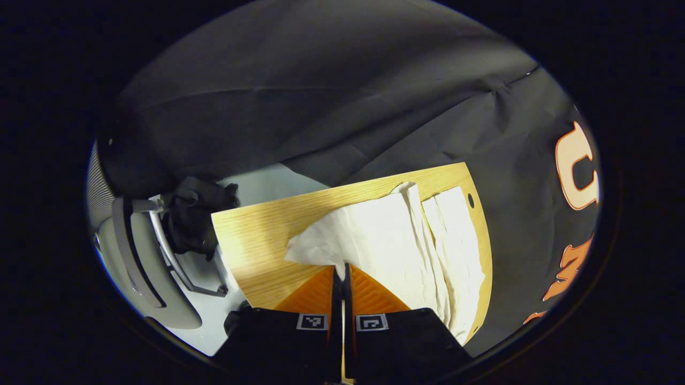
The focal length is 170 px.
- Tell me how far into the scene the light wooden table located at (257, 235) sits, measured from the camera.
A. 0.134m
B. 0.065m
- A. 0.134m
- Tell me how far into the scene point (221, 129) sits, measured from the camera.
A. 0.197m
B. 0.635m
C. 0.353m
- C. 0.353m
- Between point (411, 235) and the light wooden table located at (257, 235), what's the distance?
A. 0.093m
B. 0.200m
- B. 0.200m
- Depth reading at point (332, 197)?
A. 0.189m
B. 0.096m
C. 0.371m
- A. 0.189m
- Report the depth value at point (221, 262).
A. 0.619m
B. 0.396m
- A. 0.619m
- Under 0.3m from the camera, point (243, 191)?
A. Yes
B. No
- B. No
